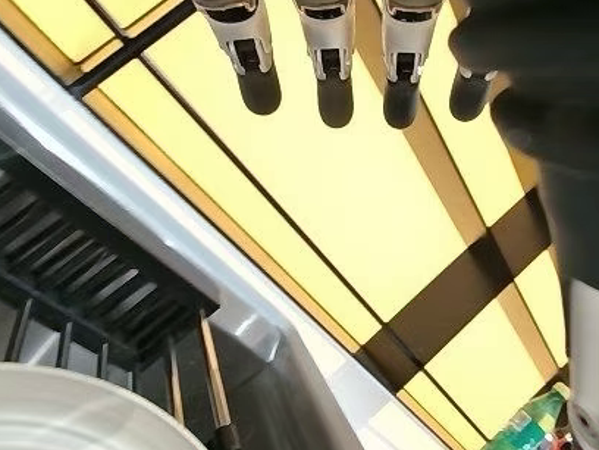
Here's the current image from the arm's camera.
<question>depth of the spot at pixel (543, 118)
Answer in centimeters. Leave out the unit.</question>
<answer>5.8</answer>
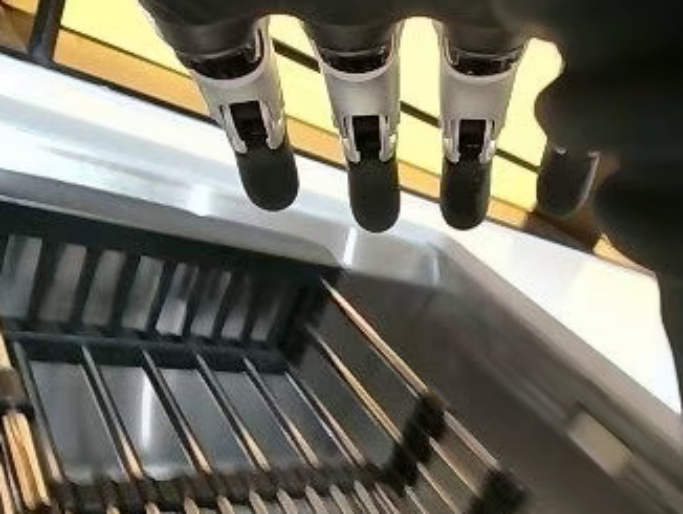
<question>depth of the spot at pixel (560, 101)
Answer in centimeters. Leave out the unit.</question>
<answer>6.5</answer>
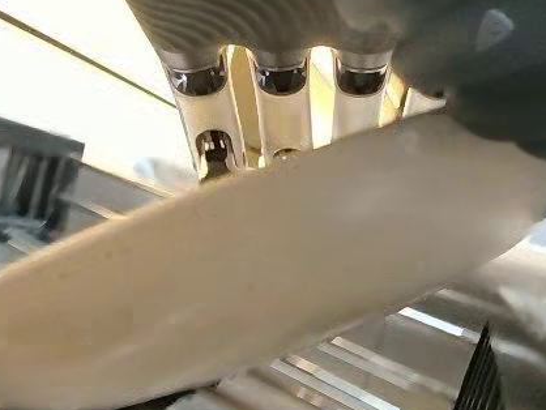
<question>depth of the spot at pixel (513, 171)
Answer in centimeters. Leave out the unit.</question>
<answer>7.9</answer>
